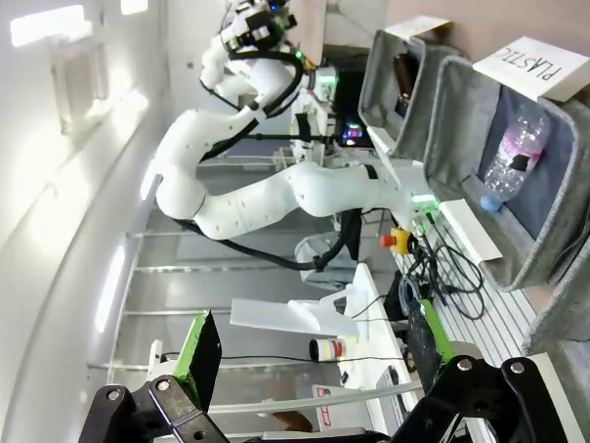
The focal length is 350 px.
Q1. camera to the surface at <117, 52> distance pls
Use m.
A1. about 3.11 m

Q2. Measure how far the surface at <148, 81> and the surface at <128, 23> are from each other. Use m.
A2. about 1.06 m

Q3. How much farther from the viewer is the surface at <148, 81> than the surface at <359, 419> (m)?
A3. about 3.19 m

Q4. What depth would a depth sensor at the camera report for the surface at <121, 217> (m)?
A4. about 3.54 m

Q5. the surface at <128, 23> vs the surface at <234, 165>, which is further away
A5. the surface at <234, 165>

